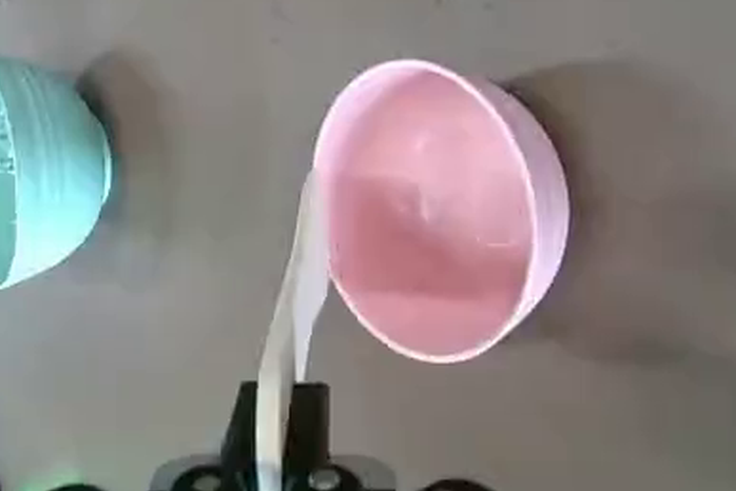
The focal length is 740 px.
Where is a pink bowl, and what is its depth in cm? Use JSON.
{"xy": [438, 172], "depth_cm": 33.2}
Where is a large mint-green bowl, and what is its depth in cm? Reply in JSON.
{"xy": [29, 157], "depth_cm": 54.4}
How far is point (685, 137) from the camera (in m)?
0.26
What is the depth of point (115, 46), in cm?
61.2
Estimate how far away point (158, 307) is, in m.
0.60
